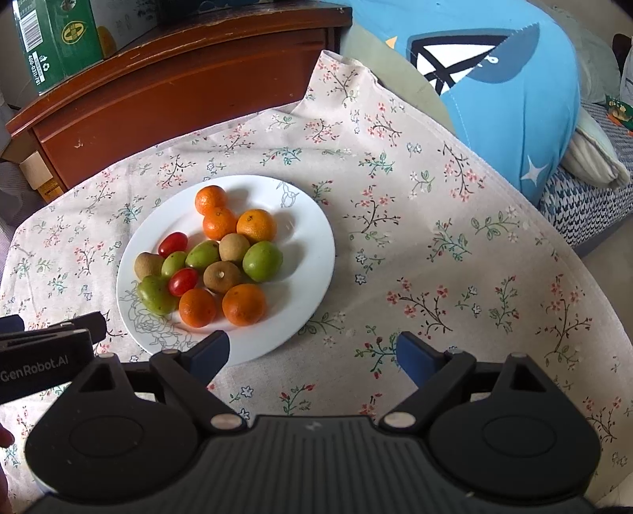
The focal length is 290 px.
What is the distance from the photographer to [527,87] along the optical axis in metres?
0.13

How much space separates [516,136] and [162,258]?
1.000 feet

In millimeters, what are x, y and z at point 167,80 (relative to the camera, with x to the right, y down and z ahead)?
(-183, -235, 286)

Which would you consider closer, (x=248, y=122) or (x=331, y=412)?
(x=331, y=412)

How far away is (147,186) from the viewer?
0.32 meters

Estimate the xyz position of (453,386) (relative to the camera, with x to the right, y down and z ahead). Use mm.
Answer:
(38, 33, 69)

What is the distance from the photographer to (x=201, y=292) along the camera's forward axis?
0.691 ft

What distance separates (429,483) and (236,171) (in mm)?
342

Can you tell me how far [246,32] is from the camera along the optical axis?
26.3 centimetres

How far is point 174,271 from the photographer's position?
225mm

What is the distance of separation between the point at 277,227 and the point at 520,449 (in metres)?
0.25

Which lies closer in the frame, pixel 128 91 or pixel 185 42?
pixel 185 42

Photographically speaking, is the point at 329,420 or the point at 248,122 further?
the point at 248,122

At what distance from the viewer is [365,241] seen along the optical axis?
10.37 inches

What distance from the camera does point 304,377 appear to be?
20.1cm

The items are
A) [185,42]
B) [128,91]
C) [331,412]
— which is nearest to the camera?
[331,412]

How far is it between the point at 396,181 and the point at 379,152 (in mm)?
48

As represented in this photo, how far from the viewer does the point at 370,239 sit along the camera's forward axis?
265 mm

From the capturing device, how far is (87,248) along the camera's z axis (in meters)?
0.28

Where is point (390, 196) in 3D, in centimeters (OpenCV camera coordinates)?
(8.3, -7.4, 30.0)

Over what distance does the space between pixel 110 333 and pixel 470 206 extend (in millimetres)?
340

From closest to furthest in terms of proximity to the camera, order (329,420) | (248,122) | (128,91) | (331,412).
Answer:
(329,420), (331,412), (128,91), (248,122)

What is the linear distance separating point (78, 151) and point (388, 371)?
466 millimetres
